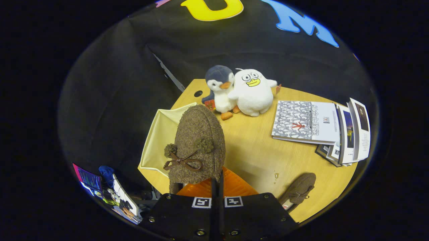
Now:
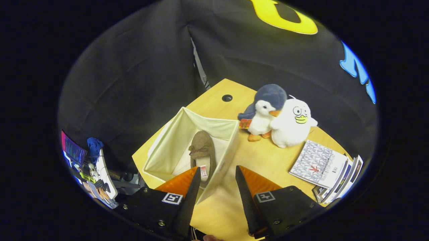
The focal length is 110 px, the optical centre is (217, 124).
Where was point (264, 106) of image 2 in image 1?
[213, 84]
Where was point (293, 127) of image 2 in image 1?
[249, 91]
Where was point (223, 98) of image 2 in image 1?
[195, 95]
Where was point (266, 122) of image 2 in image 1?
[225, 97]
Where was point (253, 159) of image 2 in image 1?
[232, 134]
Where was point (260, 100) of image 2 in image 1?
[208, 81]
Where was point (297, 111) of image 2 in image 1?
[246, 78]
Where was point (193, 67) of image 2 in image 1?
[166, 79]
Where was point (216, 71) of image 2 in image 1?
[183, 74]
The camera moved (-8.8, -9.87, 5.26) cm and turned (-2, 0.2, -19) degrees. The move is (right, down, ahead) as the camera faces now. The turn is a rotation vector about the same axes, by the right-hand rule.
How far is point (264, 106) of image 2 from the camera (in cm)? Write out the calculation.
In image 1: (213, 84)
Lens distortion: too large to triangulate
Depth by eye: about 26.5 cm
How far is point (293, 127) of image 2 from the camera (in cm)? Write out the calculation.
In image 1: (249, 91)
Lens distortion: too large to triangulate
Depth by eye: about 26.9 cm
